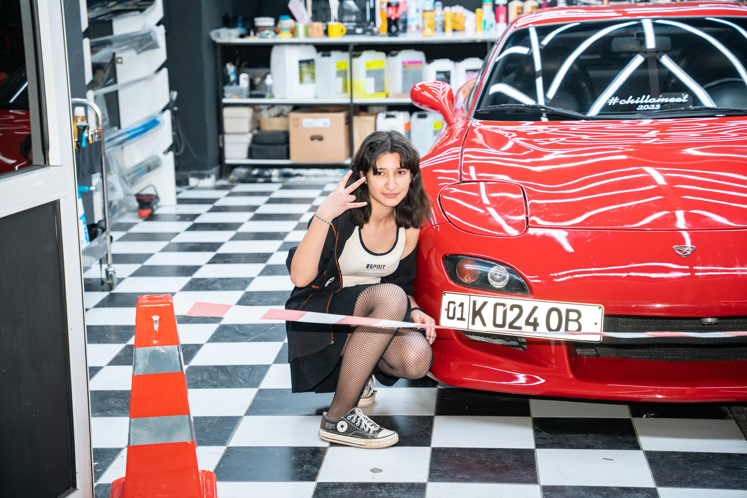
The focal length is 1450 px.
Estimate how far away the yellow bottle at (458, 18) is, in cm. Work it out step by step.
Edges: (457, 5), (458, 31)
Real size ≈ 18.2 cm
Apparent size = √((458 − 457)² + (31 − 5)²) = 26 px
Depth = focal length × real size ÷ apparent size = 1450 × 18.2 ÷ 26 = 1015.0 cm
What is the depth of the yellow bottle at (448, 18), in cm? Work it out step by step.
Edges: (447, 6), (448, 33)
Real size ≈ 18.7 cm
Apparent size = √((448 − 447)² + (33 − 6)²) = 27 px
Depth = focal length × real size ÷ apparent size = 1450 × 18.7 ÷ 27 = 1004.3 cm
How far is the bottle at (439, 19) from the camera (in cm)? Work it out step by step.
Edges: (438, 1), (439, 32)
Real size ≈ 21.7 cm
Apparent size = √((439 − 438)² + (32 − 1)²) = 31 px
Depth = focal length × real size ÷ apparent size = 1450 × 21.7 ÷ 31 = 1015.0 cm
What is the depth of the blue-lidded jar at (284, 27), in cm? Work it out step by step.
Edges: (286, 14), (286, 37)
Real size ≈ 15.6 cm
Apparent size = 37 − 14 = 23 px
Depth = focal length × real size ÷ apparent size = 1450 × 15.6 ÷ 23 = 983.5 cm
